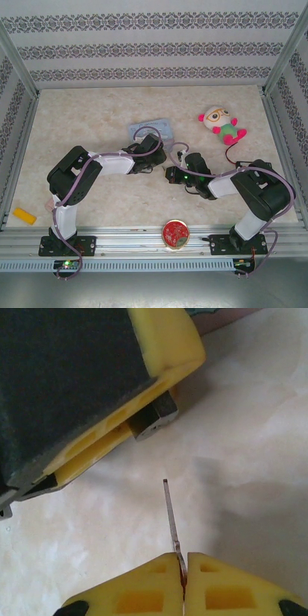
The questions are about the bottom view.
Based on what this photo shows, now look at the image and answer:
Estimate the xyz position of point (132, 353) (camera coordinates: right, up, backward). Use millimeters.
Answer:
(-5, 28, -76)

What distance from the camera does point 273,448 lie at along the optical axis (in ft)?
0.30

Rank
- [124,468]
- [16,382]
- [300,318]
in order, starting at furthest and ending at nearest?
1. [124,468]
2. [300,318]
3. [16,382]

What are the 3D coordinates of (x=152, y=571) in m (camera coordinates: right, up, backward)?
(0.000, -0.030, -0.080)

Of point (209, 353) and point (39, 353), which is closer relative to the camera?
point (39, 353)

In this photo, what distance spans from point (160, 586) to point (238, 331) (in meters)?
0.10

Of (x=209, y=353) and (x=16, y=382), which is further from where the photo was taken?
(x=209, y=353)

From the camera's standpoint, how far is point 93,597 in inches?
2.65

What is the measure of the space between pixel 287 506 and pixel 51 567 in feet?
0.47

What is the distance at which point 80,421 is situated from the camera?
7.2cm

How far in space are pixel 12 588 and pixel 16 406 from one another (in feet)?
0.58

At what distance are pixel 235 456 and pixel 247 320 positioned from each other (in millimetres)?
53

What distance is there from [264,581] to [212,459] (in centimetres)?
4.9

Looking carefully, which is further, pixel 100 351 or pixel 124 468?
pixel 124 468

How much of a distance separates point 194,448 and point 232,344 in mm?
43

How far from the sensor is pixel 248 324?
0.11m

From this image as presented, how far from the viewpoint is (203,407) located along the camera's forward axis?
4.60 inches

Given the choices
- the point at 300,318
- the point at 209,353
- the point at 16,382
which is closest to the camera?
the point at 16,382

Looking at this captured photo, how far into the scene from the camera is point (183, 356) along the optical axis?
0.08m

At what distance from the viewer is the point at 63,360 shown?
7.2 centimetres

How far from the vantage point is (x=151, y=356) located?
76 millimetres

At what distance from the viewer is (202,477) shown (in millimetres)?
111

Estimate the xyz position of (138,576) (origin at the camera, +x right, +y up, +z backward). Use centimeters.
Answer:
(-0.4, -2.9, -7.6)
